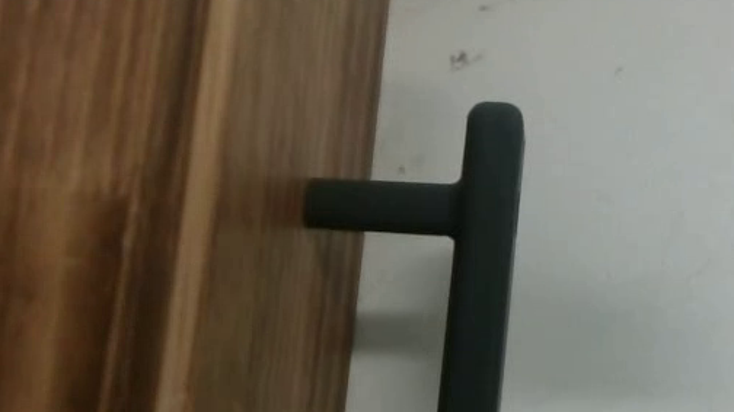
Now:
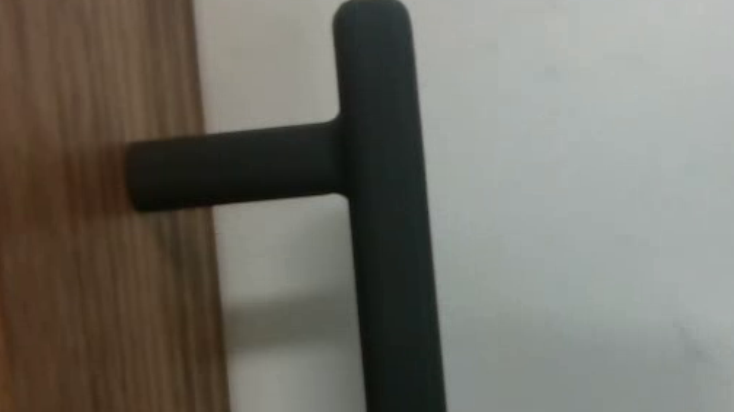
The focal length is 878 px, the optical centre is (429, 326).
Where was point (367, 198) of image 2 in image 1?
moved
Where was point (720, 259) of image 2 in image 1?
out of view
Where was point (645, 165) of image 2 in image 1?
out of view
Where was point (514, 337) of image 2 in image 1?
out of view
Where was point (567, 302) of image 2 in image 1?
out of view
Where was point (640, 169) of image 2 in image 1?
out of view
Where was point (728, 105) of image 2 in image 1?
out of view
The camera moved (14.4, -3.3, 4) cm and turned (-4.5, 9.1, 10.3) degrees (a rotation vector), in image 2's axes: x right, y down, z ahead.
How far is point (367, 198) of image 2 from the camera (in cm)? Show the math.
In image 1: it moved, so can't triangulate
Depth ~ 13.5 cm
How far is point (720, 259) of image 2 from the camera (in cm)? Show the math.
In image 1: out of view, so can't triangulate
Depth ~ 23.2 cm
